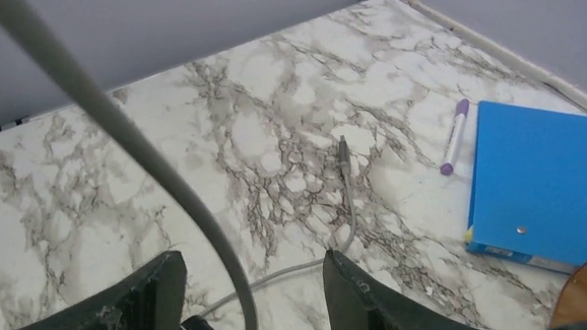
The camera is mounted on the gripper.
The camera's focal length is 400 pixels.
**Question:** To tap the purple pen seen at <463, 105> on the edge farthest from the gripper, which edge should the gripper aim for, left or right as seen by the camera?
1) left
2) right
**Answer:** 2

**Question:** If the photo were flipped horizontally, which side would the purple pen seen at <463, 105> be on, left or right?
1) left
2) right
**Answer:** 1

